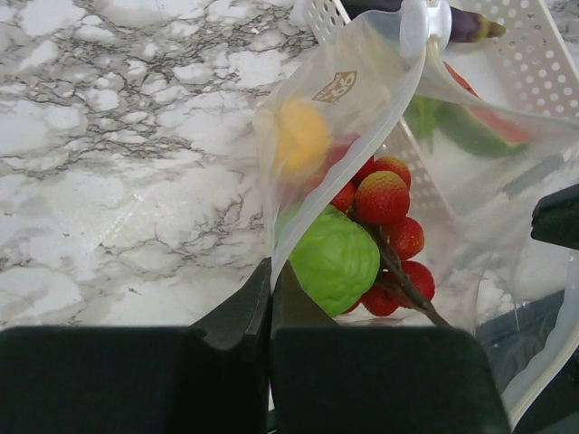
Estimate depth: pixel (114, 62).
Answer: about 35.6 cm
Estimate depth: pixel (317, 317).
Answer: about 8.4 cm
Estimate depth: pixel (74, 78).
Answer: about 34.8 cm
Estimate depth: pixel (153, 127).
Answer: about 36.1 cm
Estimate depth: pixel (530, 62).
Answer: about 39.5 cm
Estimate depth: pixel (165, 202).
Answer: about 36.1 cm
